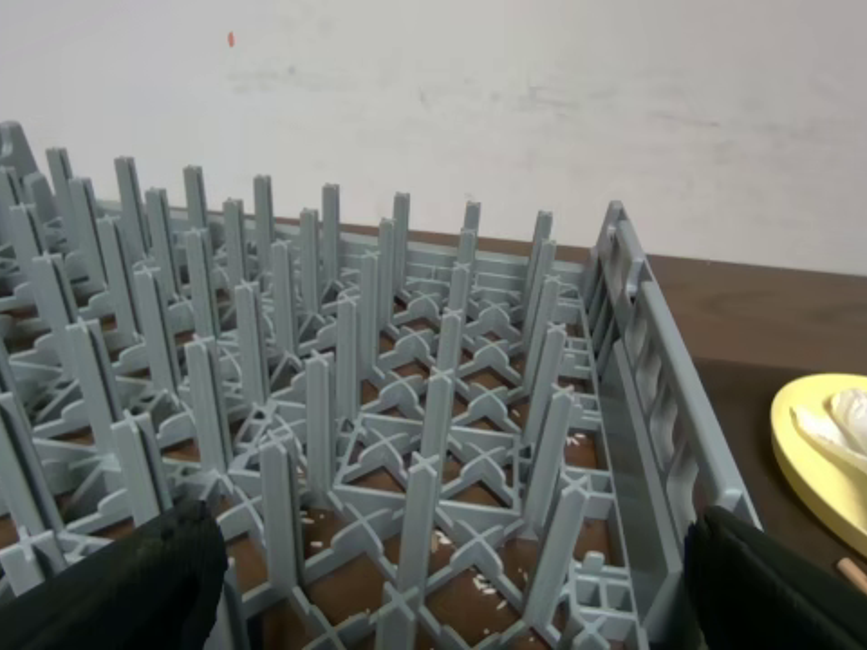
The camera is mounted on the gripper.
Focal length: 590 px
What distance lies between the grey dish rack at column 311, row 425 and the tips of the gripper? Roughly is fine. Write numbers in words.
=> One hundred eighty-five millimetres.
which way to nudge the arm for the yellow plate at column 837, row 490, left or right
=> Right.
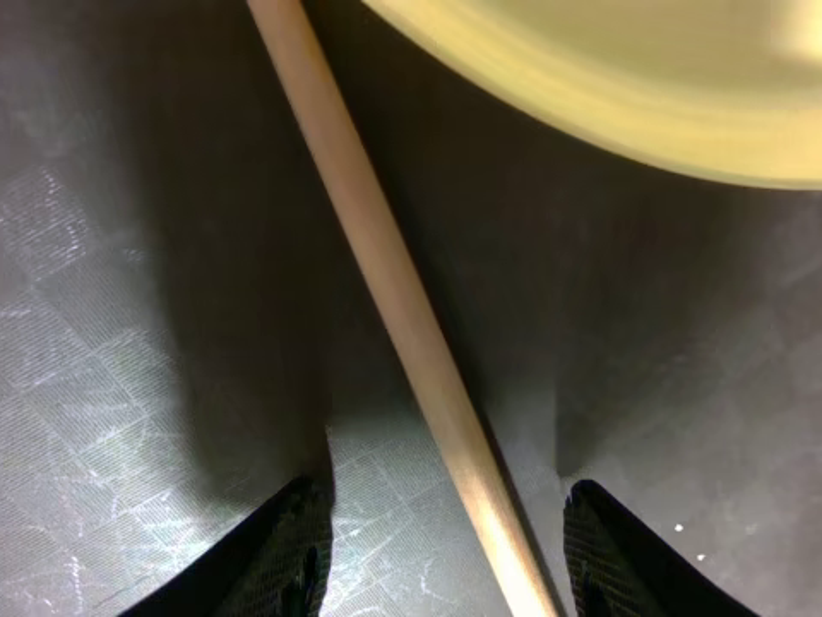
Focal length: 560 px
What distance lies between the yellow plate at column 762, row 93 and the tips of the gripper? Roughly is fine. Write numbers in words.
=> Eighty-three millimetres.
